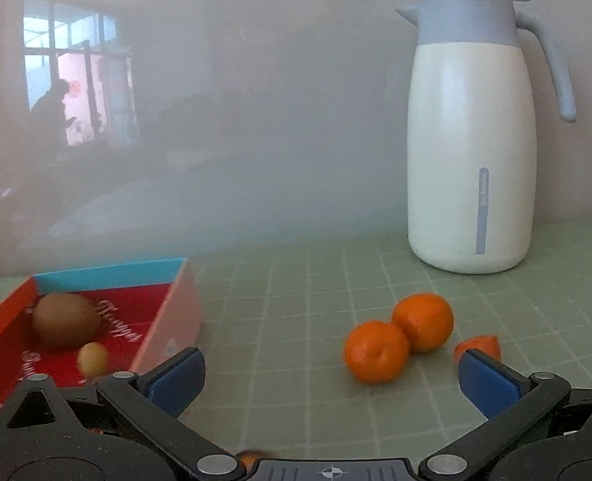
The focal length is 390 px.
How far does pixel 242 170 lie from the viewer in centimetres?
44.6

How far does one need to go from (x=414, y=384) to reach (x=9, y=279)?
1.828 ft

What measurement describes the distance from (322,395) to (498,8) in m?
0.337

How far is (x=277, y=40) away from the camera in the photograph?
0.394 metres

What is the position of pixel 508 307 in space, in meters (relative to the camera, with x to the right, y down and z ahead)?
(0.170, 0.053, 0.280)

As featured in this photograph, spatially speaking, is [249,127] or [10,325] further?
[249,127]

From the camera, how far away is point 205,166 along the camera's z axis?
1.464 feet

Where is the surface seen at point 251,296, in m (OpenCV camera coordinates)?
(-0.040, 0.051, 0.352)

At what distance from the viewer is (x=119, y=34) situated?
1.298 ft

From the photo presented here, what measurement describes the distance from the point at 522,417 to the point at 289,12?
430 mm

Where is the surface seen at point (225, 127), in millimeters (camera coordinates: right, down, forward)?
(-81, -128, 430)

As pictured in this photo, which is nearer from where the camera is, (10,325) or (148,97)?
(10,325)

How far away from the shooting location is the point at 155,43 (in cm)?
39.9

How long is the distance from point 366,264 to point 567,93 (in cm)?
26.4

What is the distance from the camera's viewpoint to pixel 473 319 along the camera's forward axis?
0.899 feet

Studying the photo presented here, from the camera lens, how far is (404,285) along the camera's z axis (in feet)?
1.108

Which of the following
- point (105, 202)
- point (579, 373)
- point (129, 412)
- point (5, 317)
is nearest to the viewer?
point (129, 412)

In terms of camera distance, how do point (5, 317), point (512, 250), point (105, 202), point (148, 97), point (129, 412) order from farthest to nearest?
point (105, 202) > point (148, 97) > point (512, 250) > point (5, 317) > point (129, 412)

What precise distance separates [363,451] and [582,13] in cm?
54.4

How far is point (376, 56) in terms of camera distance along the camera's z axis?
39.2 cm

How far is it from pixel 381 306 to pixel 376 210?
16.7 centimetres

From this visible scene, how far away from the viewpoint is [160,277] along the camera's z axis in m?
0.309
